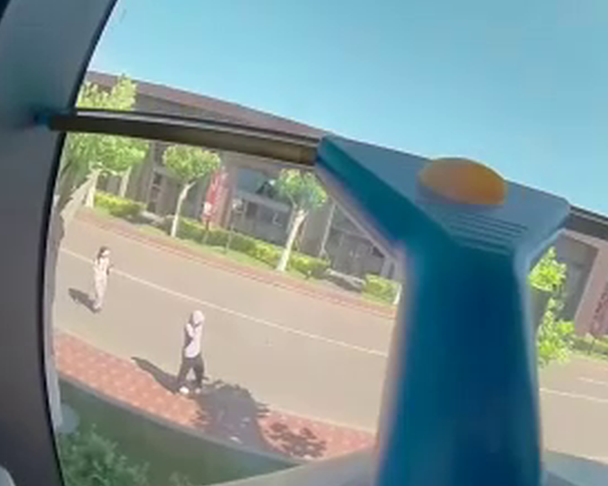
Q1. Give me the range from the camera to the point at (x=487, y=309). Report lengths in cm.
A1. 7 centimeters

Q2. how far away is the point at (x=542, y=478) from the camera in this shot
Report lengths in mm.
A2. 48 millimeters

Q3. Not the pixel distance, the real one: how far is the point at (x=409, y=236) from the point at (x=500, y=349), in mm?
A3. 41 millimeters

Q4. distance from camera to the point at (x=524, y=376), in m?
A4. 0.06 meters

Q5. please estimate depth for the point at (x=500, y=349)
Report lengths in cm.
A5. 6 centimeters

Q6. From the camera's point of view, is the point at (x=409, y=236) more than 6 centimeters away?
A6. yes

